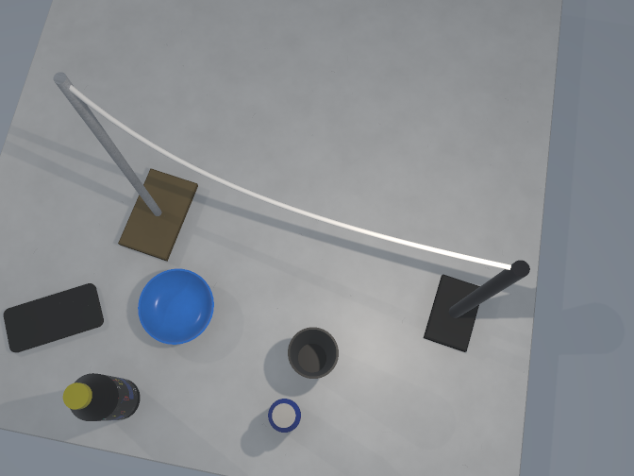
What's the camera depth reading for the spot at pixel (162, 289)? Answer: approximately 36 inches
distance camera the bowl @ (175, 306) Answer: approximately 36 inches
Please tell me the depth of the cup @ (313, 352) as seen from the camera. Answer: approximately 36 inches
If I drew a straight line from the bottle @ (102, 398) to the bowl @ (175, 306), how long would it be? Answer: approximately 8 inches
